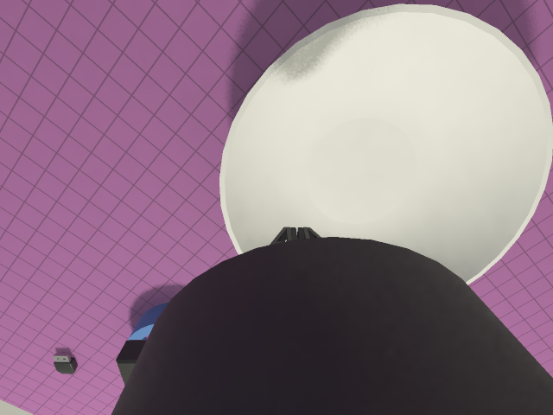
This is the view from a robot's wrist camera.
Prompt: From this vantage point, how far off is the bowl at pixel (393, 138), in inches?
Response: Approx. 7.5 inches

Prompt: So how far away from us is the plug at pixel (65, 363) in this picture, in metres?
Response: Approx. 0.278 metres

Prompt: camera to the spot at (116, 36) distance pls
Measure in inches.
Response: Approx. 6.7 inches

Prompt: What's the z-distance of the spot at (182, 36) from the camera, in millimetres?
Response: Approx. 170 millimetres

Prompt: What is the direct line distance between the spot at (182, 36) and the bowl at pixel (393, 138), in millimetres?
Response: Approx. 148 millimetres

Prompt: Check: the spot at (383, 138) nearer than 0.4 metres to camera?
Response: Yes

